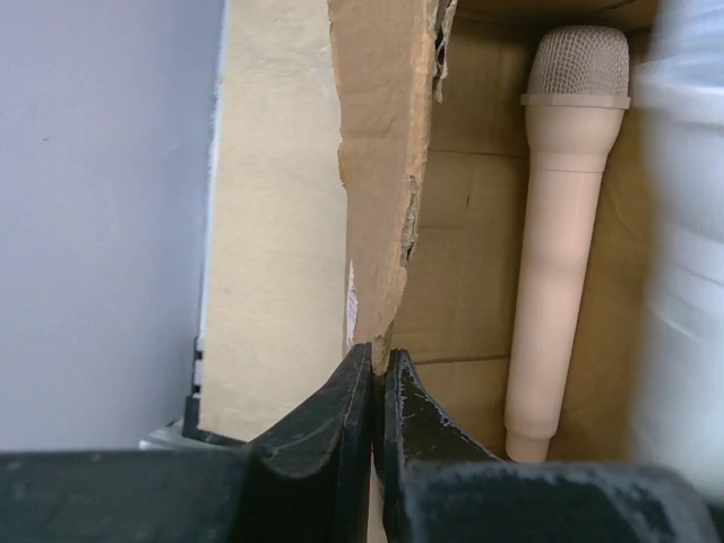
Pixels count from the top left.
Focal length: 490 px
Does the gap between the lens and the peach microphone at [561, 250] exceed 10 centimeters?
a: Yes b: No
a: Yes
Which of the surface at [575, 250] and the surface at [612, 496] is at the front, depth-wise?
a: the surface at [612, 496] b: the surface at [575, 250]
a: the surface at [612, 496]
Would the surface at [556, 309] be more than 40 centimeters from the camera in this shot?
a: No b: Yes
a: No
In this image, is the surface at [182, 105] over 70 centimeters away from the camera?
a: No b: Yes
a: No
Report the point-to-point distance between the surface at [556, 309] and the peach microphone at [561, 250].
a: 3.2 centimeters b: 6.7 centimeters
a: 3.2 centimeters
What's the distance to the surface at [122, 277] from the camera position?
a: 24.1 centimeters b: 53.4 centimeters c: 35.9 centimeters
c: 35.9 centimeters
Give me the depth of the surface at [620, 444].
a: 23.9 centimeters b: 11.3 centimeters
a: 23.9 centimeters
